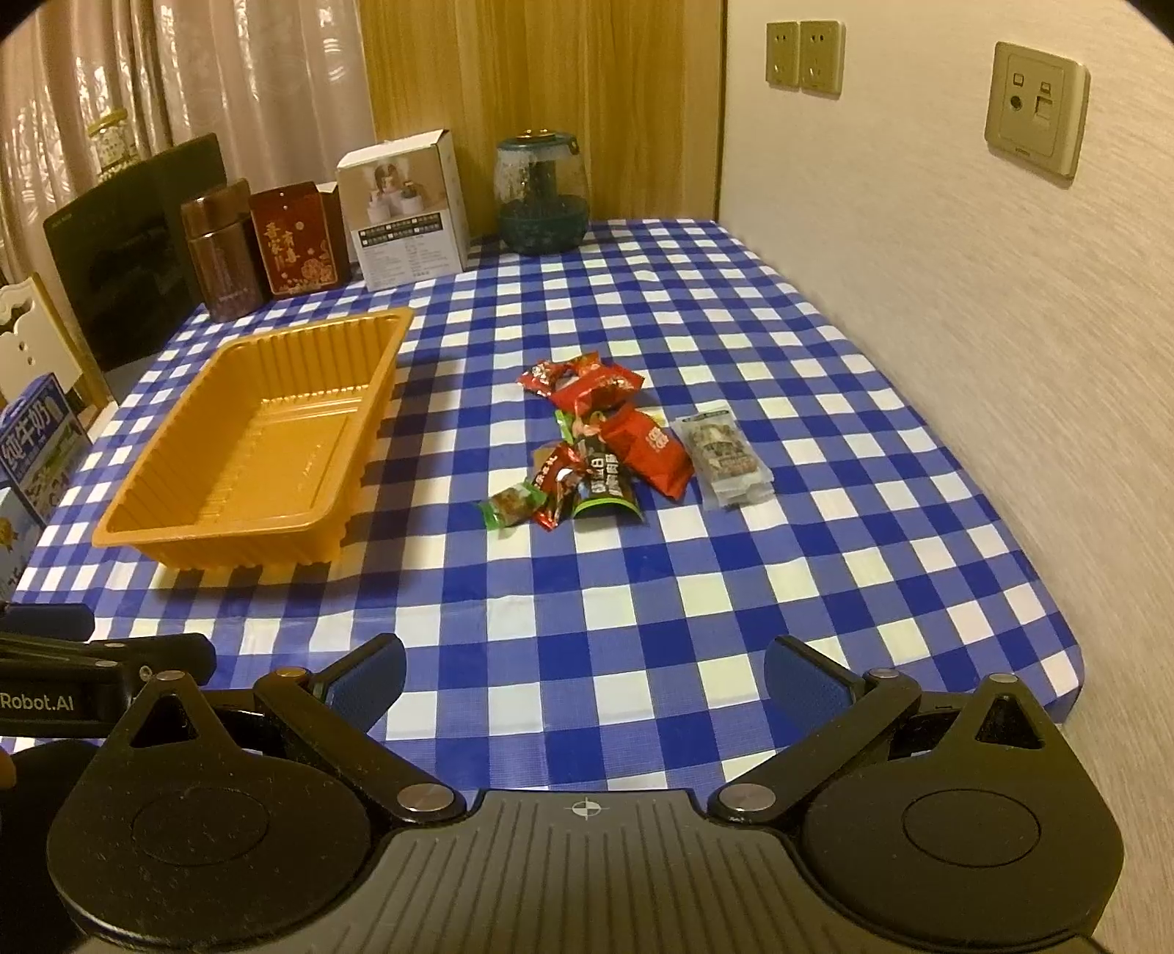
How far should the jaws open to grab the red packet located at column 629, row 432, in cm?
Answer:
The red packet located at column 629, row 432: about 3.5 centimeters.
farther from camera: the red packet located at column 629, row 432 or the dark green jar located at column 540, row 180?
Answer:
The dark green jar, by depth.
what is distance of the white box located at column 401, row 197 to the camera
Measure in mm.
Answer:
The white box located at column 401, row 197 sits about 574 millimeters away.
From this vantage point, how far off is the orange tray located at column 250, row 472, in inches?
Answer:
It's roughly 16.3 inches from the lens.
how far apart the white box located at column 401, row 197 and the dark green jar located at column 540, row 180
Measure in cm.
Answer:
17.7 centimeters or so.
